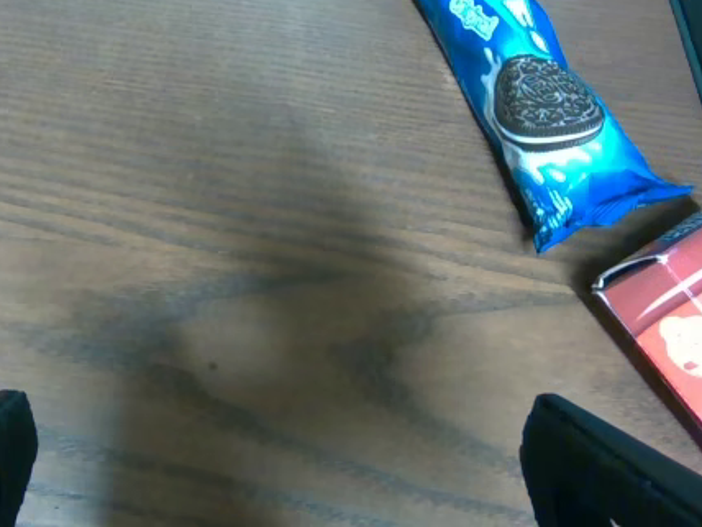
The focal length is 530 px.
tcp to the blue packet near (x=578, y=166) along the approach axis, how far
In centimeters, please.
11.8
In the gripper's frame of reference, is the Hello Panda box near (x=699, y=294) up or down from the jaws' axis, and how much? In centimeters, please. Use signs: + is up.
-2.3
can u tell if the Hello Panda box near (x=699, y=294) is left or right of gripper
right
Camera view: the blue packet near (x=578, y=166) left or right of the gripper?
right
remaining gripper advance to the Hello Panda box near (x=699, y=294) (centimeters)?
7.8
